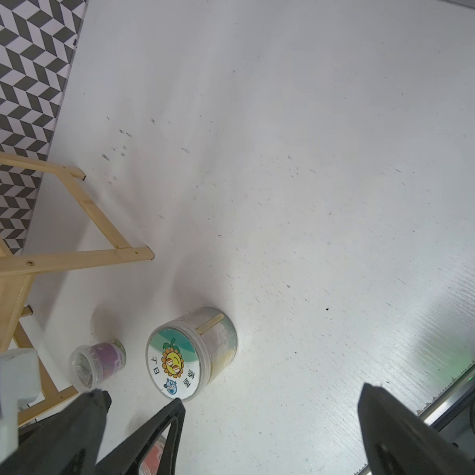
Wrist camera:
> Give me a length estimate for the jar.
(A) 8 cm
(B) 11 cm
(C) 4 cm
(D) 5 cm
B
